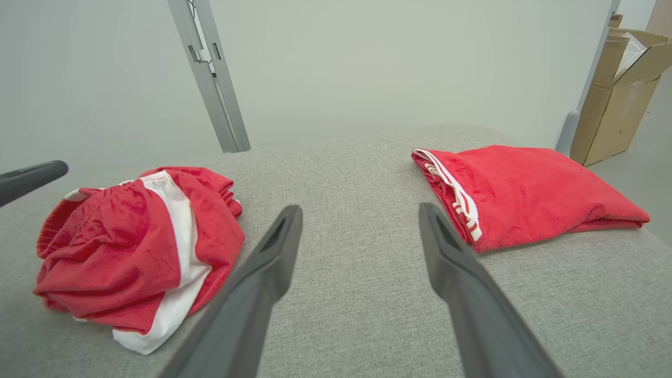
Work out how far the surface at (647, 44) is from the camera's viewpoint. Report lengths in cm. Answer: 79.2
Work out how far the cardboard box seen at (625, 66) is from the camera's viewpoint. Report lengths in cm. Answer: 80.0
Work out how far the garment seen at (125, 237) is from the camera's viewpoint. Report lengths in cm. Answer: 22.2
Work out how far the surface at (363, 225) is from the camera's viewpoint. Report lengths in cm. Answer: 29.8
Work out how far the surface at (505, 109) is from the camera's viewpoint. Report lengths in cm. Answer: 80.9
Work out how far the surface at (63, 299) is from the camera's viewpoint. Report lengths in cm. Answer: 20.4
Can you see whether the surface at (84, 289) or the surface at (654, 186) is farther from the camera? Answer: surface at (654, 186)
Guess how far the surface at (652, 140) is from the lens. Report lengths in cm. Answer: 121.4
